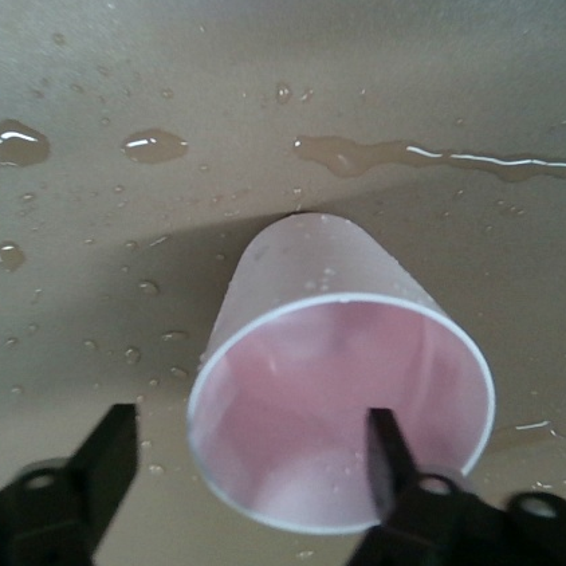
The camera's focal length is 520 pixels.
My fingers need to get to the cup. Left or right, up or down, forward or back, by how much each (centimetres)? Answer in JSON. Use signs: + is right and down and forward. -> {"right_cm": 3, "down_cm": -2, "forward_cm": 5}
